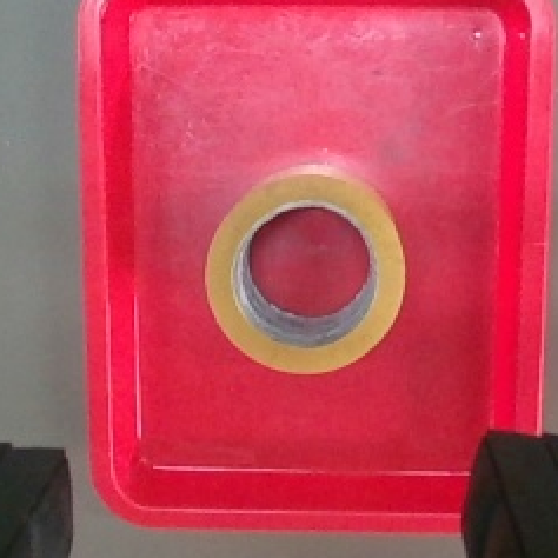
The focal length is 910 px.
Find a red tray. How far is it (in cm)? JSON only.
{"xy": [304, 375], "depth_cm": 55.7}
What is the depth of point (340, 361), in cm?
50.4
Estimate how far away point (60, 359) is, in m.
0.563
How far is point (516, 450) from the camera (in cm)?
16.9
